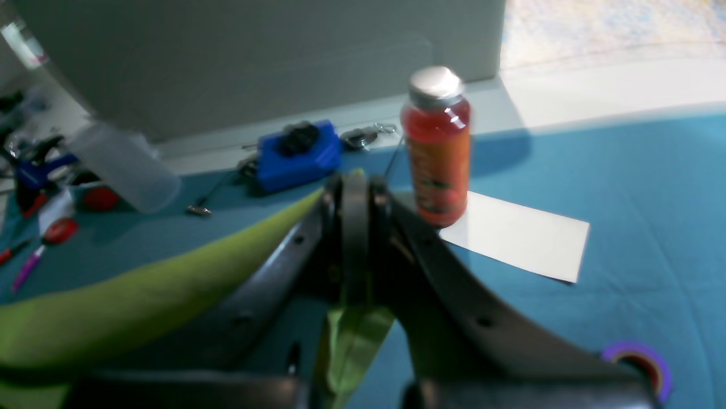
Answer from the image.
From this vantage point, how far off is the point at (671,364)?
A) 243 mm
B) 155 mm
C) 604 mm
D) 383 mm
A)
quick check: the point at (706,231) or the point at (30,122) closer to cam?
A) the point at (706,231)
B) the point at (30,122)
A)
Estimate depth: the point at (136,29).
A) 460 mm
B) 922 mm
A)
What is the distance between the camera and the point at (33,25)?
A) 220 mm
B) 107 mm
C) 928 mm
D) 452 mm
D)
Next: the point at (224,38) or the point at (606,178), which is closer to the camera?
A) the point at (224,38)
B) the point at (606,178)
B)
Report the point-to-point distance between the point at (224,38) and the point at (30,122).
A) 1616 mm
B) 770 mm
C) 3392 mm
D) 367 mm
B)
